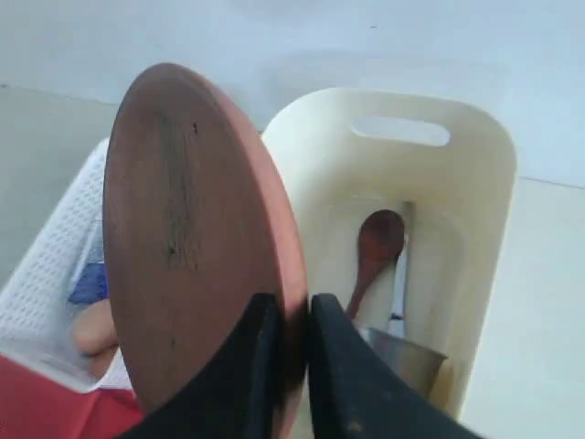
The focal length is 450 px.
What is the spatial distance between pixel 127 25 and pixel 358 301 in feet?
1.149

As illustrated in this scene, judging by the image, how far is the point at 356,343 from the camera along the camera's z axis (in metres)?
0.088

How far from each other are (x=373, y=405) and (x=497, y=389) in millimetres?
329

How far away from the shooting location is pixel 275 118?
0.343 metres

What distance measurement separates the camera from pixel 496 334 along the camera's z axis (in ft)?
1.178

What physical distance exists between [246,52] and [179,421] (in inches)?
15.38

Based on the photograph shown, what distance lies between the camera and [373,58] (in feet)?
1.170

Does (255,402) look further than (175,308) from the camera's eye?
No

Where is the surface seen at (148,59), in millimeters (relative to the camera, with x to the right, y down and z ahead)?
(-157, -156, 499)

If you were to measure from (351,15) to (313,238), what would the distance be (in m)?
0.201

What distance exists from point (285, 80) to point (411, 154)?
0.142 meters

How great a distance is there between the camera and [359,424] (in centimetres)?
6.1

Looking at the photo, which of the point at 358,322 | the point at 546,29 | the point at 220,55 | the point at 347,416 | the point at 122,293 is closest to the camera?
the point at 347,416

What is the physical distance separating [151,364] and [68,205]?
32.3 cm

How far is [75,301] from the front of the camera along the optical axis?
435 millimetres

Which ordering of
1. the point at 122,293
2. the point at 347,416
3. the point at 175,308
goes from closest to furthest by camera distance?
the point at 347,416 → the point at 175,308 → the point at 122,293

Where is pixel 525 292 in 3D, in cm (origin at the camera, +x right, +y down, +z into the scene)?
(19.0, 7.3, 36.8)

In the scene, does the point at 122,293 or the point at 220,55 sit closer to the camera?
the point at 122,293

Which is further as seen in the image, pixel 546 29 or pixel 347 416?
pixel 546 29

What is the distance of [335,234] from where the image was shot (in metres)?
0.435

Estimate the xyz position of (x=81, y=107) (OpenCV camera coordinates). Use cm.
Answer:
(-30.7, -13.9, 66.8)

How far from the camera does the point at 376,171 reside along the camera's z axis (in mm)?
412

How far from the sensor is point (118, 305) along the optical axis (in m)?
0.204
